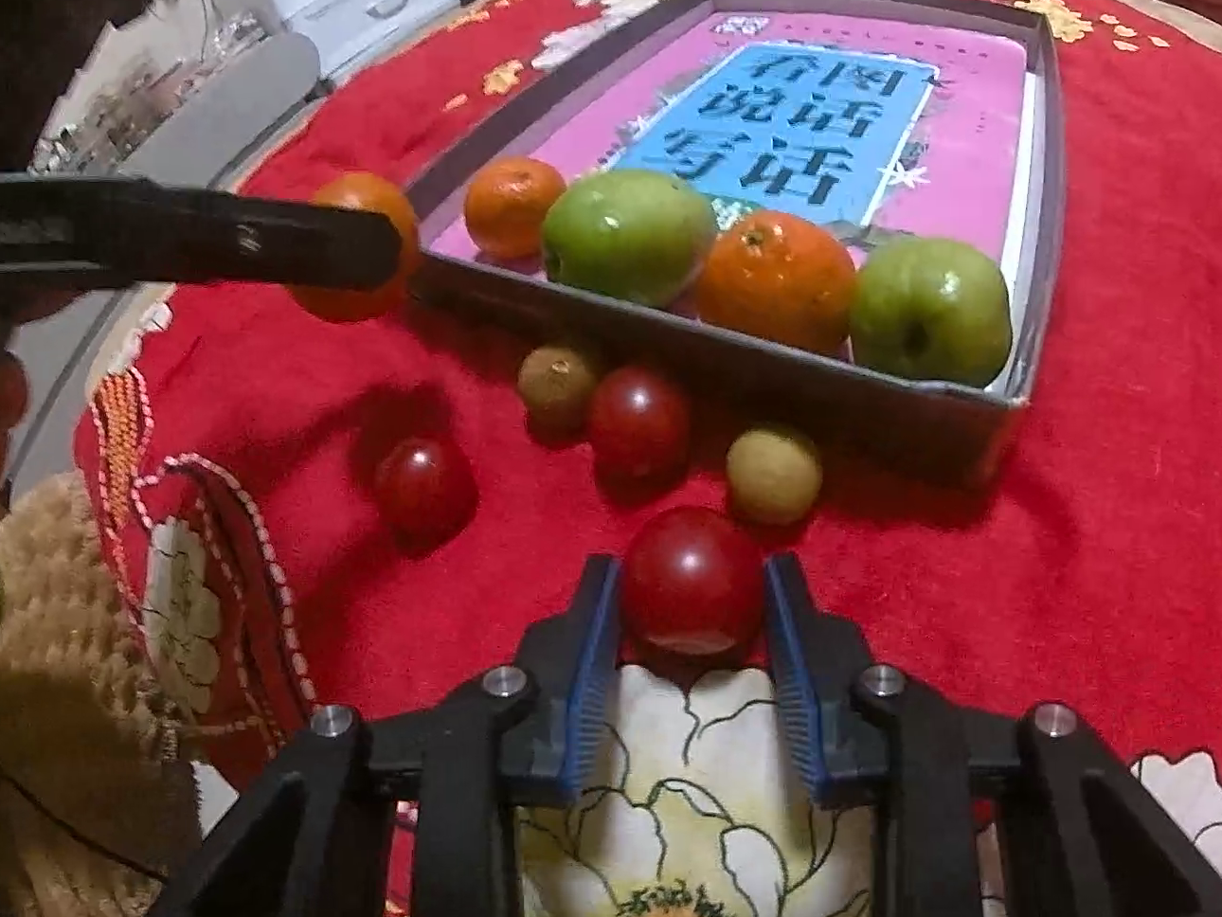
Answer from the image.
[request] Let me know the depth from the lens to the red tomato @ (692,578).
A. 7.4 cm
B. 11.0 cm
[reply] B. 11.0 cm
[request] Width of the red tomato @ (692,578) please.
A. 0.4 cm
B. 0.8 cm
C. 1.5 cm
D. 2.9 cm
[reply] D. 2.9 cm
